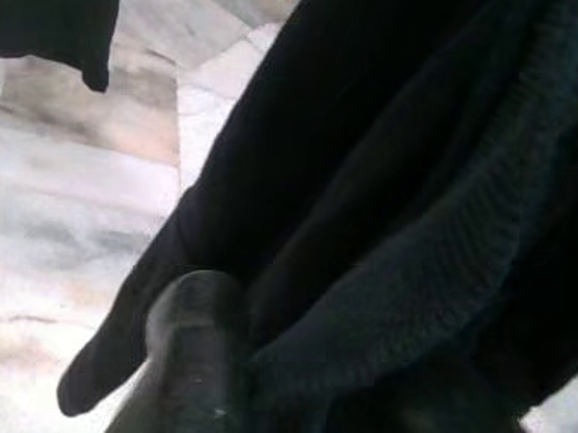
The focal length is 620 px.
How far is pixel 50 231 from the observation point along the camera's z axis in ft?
2.85

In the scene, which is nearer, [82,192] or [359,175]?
[359,175]

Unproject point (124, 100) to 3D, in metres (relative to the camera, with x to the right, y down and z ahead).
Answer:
(-0.299, -0.211, 1.098)

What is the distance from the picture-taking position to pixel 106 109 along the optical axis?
3.497 ft

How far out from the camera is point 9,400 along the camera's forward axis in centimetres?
70.2

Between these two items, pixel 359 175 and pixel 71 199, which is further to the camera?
pixel 71 199

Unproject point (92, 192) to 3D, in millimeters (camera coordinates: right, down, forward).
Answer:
(-307, -37, 936)

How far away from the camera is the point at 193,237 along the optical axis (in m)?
0.12

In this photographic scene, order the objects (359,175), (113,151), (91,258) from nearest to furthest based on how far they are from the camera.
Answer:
(359,175)
(91,258)
(113,151)

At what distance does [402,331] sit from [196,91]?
3.784 feet

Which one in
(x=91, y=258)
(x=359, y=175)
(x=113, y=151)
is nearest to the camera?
(x=359, y=175)

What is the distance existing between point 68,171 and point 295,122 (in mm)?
921

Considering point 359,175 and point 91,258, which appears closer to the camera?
point 359,175

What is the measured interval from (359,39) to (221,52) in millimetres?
1237

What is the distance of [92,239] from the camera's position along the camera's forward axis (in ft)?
2.90

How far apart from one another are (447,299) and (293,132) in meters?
0.05

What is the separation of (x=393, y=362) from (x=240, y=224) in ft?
0.19

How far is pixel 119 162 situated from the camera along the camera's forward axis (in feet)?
3.27

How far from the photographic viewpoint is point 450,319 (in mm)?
63

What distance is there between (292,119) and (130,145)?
969 mm

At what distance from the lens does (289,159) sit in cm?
10.4

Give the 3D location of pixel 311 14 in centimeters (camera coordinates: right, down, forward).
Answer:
(0.3, -3.0, 9.3)

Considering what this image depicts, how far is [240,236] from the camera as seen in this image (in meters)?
0.12
